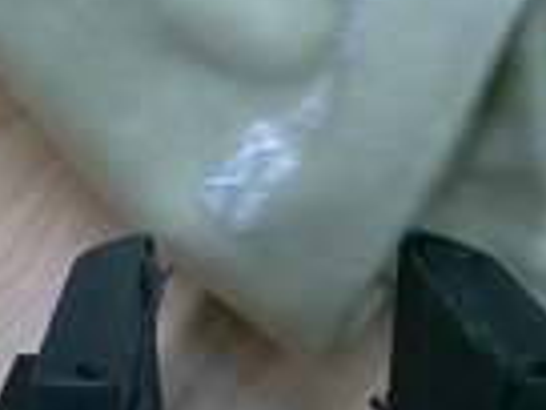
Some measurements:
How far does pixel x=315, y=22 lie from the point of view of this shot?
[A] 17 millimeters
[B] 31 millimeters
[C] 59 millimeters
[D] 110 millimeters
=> D
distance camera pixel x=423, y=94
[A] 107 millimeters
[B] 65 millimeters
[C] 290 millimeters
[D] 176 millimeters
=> A
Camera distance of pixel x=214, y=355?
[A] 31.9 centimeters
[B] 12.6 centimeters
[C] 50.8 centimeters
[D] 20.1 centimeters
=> B
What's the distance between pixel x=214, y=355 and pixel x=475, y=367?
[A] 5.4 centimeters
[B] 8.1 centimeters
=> A
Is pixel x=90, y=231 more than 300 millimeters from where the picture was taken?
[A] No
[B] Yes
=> A
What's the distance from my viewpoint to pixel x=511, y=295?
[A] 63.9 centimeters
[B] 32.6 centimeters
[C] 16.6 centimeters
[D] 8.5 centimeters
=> D
